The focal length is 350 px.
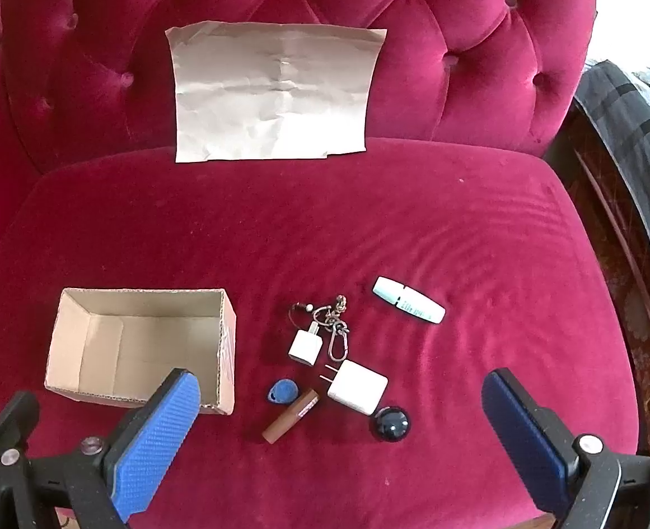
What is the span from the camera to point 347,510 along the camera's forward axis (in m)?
0.292

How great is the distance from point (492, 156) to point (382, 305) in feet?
1.210

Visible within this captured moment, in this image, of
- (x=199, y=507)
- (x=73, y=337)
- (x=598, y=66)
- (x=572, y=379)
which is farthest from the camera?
(x=598, y=66)

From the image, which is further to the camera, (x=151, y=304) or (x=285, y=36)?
(x=285, y=36)

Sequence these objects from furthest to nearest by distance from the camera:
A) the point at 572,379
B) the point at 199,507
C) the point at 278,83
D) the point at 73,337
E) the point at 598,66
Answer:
1. the point at 598,66
2. the point at 278,83
3. the point at 572,379
4. the point at 73,337
5. the point at 199,507

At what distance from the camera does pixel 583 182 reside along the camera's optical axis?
0.673m

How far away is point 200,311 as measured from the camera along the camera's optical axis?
0.370 metres

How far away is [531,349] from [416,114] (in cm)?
41.4

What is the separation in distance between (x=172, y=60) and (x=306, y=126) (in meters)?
0.242

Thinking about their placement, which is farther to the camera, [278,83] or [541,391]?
[278,83]

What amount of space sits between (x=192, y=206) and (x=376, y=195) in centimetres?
26.6

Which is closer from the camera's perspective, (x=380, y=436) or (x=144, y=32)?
(x=380, y=436)

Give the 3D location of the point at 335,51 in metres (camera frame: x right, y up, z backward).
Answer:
(0.011, 0.305, -0.427)

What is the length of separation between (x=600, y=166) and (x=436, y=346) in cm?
64.9

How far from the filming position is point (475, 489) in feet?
0.982

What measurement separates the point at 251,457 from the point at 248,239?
0.877 feet

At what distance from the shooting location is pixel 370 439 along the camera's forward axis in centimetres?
33.1

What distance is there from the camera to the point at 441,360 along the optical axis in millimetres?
376

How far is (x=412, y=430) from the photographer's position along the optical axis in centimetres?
33.6

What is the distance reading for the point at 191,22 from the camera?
1.277ft

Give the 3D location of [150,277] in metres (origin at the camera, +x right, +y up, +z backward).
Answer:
(-0.229, -0.016, -0.411)

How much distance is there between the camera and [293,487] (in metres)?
0.303

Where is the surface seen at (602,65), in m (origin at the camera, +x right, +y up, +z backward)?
(0.651, 0.484, -0.513)
